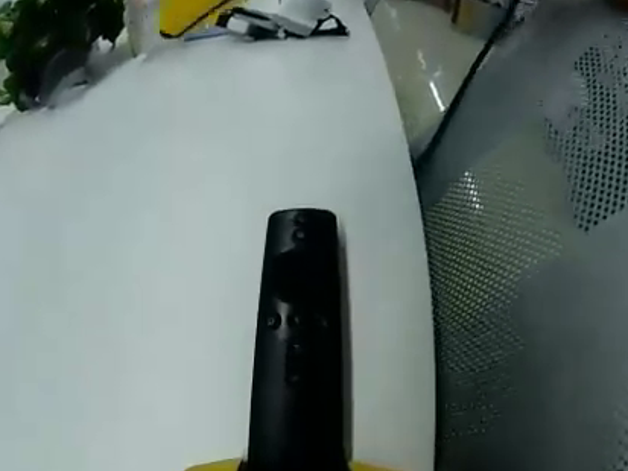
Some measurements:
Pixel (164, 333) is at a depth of 14 cm.
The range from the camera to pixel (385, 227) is 19 cm.
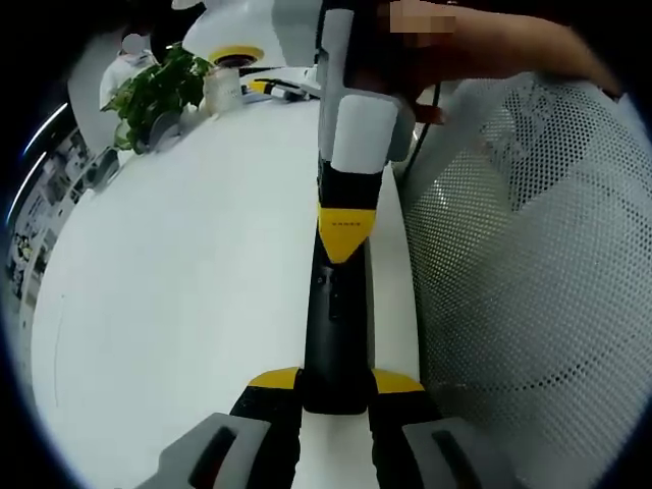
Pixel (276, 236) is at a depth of 18 cm.
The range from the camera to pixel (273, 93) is 35 cm.
